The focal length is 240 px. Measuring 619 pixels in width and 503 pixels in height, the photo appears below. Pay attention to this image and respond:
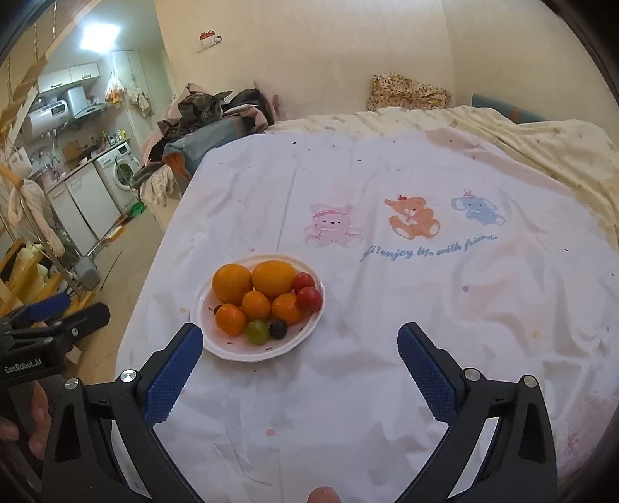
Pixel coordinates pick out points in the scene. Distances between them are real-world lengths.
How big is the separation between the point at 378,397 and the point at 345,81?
175.1 cm

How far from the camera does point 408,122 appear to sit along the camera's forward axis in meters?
0.885

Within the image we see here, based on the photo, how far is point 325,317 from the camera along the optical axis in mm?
311

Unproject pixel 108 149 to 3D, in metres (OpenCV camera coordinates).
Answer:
(-2.196, -1.234, 1.850)

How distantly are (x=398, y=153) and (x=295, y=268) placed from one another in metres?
0.544

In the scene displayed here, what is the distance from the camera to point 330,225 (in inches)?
18.03

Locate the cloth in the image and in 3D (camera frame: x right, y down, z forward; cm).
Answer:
[426,310], at (16.5, 6.9, 27.7)

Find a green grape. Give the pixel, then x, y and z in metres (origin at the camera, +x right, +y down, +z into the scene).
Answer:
[257, 332], at (-0.054, 0.095, 0.292)

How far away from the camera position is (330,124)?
36.64 inches

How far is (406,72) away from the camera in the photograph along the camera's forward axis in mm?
1178

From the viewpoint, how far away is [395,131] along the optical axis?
83.3 centimetres

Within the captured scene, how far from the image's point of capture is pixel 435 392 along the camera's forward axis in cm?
6.7

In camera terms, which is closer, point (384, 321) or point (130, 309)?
point (384, 321)

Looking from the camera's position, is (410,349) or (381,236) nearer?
(410,349)

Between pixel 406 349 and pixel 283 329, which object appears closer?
pixel 406 349

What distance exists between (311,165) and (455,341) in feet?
1.863

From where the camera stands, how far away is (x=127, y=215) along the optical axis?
214.5 centimetres

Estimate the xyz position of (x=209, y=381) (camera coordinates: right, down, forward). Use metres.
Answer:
(-0.114, 0.156, 0.255)

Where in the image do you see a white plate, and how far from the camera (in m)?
(232, 352), 0.271 m

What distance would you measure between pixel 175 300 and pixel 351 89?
66.12 inches
